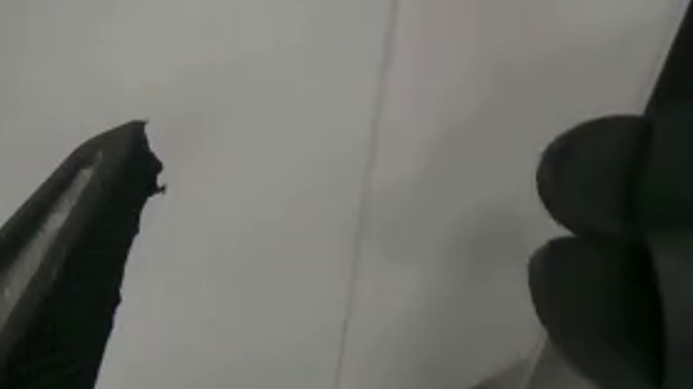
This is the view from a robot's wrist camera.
Query: Farther one, the point at (400,350) or the point at (245,18)?
Result: The point at (400,350) is further away.
Query: Farther one, the point at (51,110) or the point at (397,63)?
Result: The point at (397,63) is further away.
Query: Farther one, the point at (467,115) or the point at (230,185)?
Result: The point at (467,115) is further away.
Query: Is it more than 90 cm from the camera to the point at (295,332)? Reply YES or NO.
Result: NO
Query: How far would I have to move to get from the point at (397,63) to the point at (295,332) in a straight line? A rough figure will do.
Result: Just about 20 cm.
Query: Judging from the image, how far is the point at (467,115) from the point at (245,18)? A rough figure will do.
Result: Close to 19 cm.
